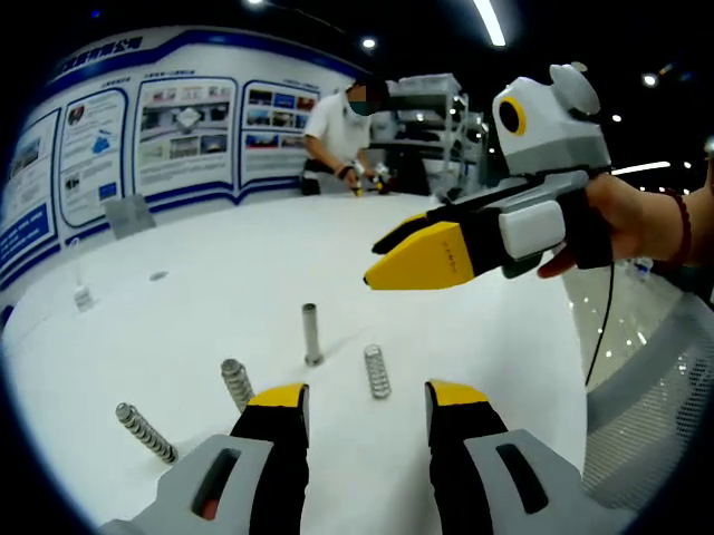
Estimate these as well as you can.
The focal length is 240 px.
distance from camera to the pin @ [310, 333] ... 7.1in.
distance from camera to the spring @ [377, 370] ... 7.2in.
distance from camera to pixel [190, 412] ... 4.9in.
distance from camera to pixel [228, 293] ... 11.4in.
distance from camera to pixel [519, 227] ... 3.3in.
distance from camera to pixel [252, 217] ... 28.8in.
